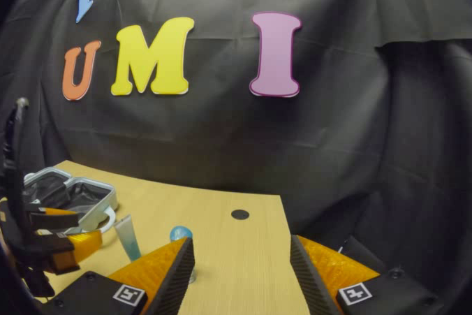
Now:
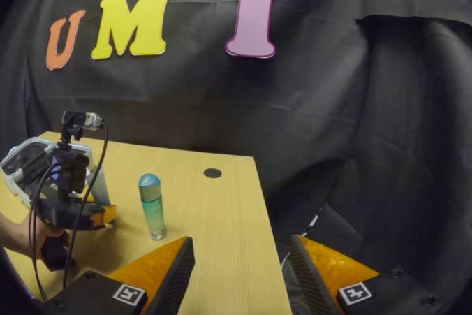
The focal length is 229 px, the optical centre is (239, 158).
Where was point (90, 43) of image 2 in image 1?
[109, 77]
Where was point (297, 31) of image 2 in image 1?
[320, 66]
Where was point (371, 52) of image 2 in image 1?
[392, 81]
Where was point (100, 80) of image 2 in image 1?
[121, 117]
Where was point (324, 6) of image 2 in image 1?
[342, 37]
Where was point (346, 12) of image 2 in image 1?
[365, 40]
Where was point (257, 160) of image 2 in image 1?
[283, 198]
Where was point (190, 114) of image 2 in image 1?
[216, 153]
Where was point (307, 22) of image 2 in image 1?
[328, 55]
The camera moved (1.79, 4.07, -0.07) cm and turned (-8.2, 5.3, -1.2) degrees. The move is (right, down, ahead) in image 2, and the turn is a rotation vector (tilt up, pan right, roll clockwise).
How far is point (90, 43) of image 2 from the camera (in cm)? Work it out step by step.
Match in image 1: (109, 77)
Lens distortion: too large to triangulate
Estimated depth ~ 60.1 cm
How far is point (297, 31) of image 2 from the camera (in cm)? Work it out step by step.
Match in image 1: (320, 66)
Lens distortion: too large to triangulate
Estimated depth ~ 63.4 cm
